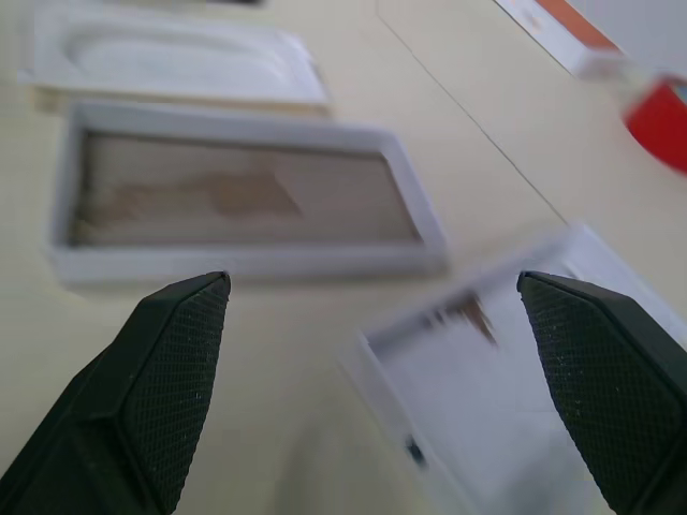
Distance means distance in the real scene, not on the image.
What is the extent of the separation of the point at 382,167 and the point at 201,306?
21.7 cm

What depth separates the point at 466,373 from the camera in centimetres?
20.3

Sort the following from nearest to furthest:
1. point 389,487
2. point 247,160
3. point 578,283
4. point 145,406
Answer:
point 145,406, point 578,283, point 389,487, point 247,160

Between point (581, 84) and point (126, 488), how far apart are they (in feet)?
2.014

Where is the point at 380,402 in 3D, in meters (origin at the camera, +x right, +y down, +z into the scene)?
(0.018, 0.062, 0.180)

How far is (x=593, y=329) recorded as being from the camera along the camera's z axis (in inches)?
2.91

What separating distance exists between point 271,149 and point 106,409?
221 mm

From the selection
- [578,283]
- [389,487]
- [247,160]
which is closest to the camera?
[578,283]

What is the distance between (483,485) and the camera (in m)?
0.171

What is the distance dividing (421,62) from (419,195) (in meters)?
0.199

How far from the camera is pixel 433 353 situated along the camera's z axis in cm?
20.4

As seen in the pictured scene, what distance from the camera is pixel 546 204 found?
0.321 m

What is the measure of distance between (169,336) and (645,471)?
0.247 feet

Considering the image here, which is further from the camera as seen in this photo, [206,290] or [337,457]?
[337,457]

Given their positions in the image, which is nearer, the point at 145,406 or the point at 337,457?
the point at 145,406

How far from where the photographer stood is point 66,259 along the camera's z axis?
171 mm

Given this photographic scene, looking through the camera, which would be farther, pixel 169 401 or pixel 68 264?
pixel 68 264

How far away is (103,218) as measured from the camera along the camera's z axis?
191 millimetres

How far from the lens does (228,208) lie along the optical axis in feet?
0.716

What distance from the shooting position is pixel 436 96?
1.224 feet

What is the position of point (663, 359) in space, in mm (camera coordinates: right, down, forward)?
(48, 15, 62)

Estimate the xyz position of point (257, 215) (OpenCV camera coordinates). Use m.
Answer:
(-0.042, -0.022, 0.222)

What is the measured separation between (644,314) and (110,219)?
199 mm
